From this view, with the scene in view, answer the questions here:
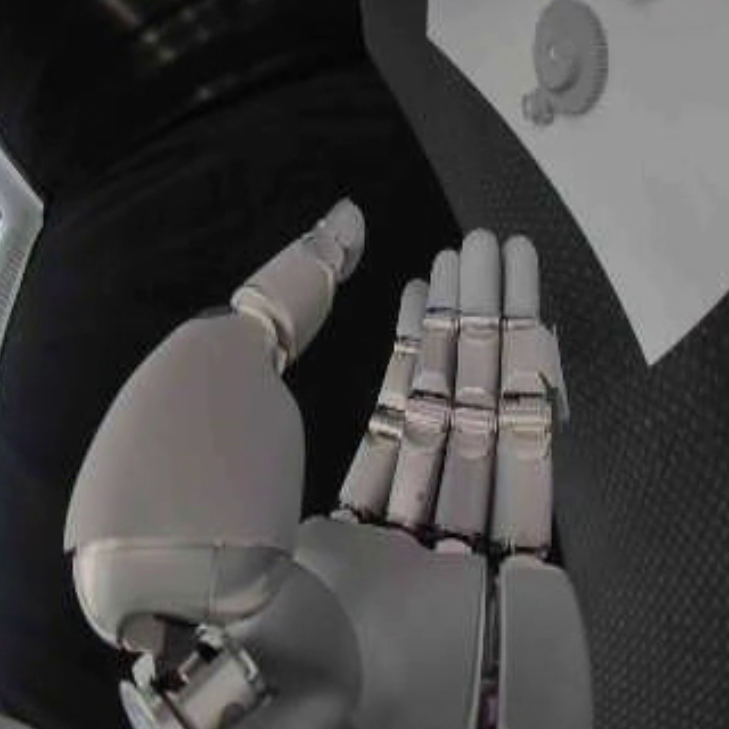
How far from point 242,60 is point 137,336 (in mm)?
924

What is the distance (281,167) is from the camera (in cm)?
89.8

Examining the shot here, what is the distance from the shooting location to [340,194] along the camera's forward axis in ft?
2.779

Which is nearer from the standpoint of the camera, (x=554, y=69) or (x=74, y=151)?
(x=554, y=69)

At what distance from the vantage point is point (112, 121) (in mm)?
846

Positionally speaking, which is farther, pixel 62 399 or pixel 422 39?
pixel 62 399

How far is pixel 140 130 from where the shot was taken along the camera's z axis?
93.7 centimetres

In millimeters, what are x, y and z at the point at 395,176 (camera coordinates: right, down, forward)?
(102, -449, 867)

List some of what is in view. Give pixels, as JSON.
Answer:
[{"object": "gear", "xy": [568, 37]}]

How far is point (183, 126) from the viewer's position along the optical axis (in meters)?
1.016

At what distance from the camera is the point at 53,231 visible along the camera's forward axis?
901mm

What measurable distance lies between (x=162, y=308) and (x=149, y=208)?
1.347ft

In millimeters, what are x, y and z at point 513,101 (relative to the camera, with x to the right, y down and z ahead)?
(139, -183, 223)

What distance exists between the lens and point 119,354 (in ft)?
2.297

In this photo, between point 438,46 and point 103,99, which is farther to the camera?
point 103,99

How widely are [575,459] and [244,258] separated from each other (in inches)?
31.83

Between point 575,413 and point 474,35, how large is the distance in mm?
304

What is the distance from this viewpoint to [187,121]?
1.009m
